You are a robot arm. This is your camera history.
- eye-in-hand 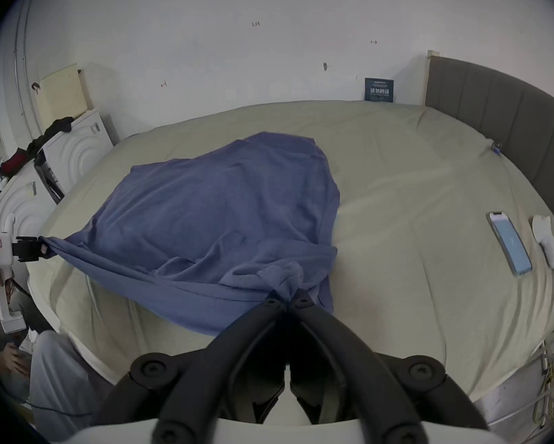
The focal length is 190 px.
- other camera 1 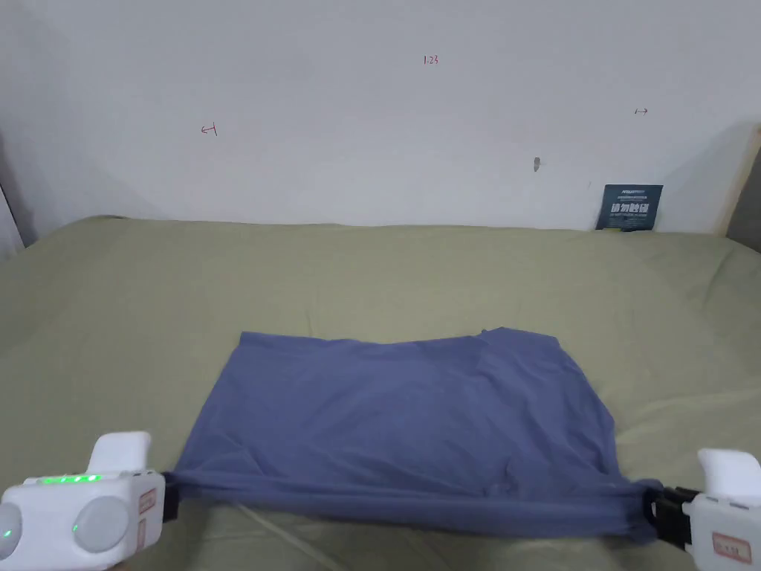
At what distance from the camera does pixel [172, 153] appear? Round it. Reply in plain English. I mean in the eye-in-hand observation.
Relative to the camera, pixel [172, 153] sits at a depth of 23 inches.

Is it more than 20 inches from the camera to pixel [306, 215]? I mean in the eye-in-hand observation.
No.

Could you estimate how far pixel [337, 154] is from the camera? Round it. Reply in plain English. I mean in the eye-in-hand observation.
Along the camera's viewing axis, pixel [337, 154] is 16 inches out.

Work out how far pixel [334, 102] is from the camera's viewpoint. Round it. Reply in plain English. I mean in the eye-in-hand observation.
Looking through the camera, pixel [334, 102] is about 31 inches away.

